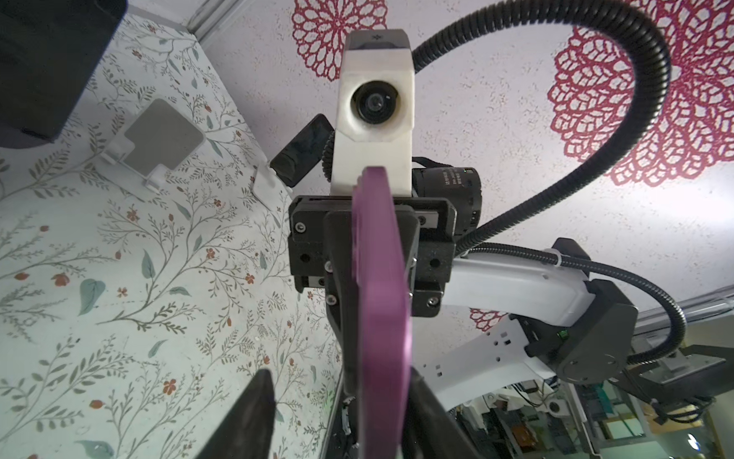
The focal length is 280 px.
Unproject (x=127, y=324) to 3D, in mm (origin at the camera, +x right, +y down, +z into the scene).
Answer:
(-239, 89, 258)

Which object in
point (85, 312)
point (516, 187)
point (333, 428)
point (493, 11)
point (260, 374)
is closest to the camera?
point (260, 374)

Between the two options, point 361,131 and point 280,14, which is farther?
point 280,14

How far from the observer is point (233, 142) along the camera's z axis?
1.760ft

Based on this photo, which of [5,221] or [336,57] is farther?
[336,57]

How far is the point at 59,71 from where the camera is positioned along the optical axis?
198mm

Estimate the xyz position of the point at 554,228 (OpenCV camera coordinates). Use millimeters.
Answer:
(405, -4, 663)

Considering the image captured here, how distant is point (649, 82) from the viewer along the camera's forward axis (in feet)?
0.380

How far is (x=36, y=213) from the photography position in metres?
0.224

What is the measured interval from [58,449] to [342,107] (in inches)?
12.06

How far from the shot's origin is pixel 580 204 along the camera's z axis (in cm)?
64.1

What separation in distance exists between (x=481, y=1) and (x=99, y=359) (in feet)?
2.489

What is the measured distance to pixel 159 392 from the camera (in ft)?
0.863

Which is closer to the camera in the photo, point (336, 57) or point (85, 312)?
point (85, 312)

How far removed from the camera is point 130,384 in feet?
0.800

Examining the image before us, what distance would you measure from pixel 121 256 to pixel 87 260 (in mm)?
30

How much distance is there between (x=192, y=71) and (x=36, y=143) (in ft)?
1.127

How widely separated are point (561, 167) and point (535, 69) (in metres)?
0.196

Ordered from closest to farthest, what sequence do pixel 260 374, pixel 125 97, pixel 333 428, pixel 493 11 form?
1. pixel 260 374
2. pixel 493 11
3. pixel 125 97
4. pixel 333 428

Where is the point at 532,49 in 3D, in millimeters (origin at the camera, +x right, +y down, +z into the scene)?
(313, -323, 567)

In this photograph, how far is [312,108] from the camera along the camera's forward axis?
65.0 centimetres

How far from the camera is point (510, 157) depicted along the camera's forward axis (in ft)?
2.101

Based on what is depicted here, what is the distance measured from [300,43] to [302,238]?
1.961 ft
